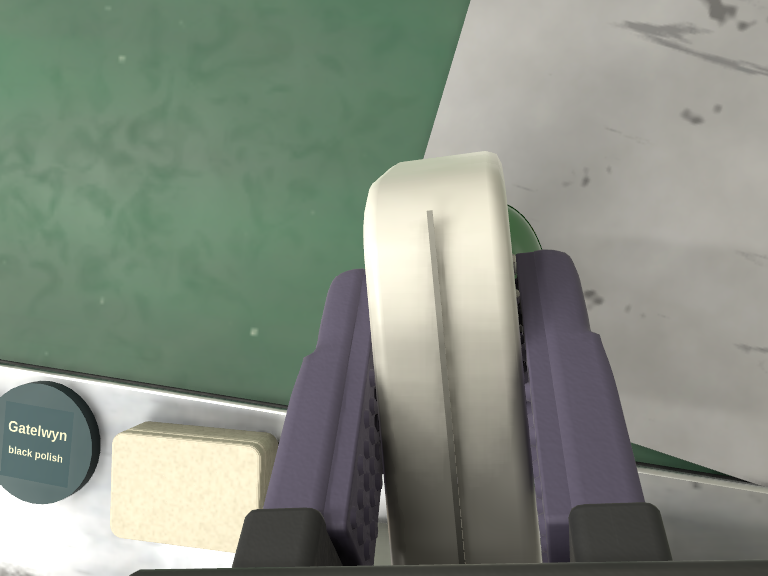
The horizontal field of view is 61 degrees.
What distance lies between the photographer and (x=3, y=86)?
1.452ft

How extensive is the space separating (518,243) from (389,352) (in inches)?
4.88

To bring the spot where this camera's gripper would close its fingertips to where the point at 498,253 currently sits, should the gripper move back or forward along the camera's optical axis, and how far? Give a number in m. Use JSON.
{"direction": "back", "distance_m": 0.027}

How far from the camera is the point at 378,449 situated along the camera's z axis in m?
0.11

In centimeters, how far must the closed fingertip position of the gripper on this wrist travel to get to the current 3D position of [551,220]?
26.5

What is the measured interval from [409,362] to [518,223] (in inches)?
5.38

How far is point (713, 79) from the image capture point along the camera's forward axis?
360 mm

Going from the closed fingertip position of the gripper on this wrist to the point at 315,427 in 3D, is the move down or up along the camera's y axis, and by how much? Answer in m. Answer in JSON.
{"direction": "down", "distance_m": 0.020}

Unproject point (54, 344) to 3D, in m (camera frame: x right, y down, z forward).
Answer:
(-0.222, 0.038, 0.442)

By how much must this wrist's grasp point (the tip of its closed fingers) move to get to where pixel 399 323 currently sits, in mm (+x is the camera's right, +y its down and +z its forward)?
(-11, 5, -25)

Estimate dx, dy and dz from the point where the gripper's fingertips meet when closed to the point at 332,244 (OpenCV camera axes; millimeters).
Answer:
(-45, -28, 275)

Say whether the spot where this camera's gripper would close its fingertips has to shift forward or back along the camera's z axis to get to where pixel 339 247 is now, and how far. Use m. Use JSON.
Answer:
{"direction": "forward", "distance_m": 0.275}

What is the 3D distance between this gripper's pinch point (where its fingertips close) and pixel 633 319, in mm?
274

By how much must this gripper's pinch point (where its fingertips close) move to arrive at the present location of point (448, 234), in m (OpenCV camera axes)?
(-0.003, -0.009, -0.026)

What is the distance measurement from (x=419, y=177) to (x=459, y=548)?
0.06 meters

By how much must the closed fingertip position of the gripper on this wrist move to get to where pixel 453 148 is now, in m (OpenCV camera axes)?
(0.027, -0.083, 0.257)

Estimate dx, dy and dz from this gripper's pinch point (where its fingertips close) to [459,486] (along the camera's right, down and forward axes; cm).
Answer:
(-0.2, 3.0, -2.8)

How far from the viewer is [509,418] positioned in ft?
0.33

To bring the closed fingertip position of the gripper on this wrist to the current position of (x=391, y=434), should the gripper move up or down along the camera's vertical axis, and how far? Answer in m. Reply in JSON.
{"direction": "down", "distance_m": 0.023}

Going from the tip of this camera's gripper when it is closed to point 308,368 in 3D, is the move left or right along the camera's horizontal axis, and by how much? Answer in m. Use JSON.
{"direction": "left", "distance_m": 0.026}
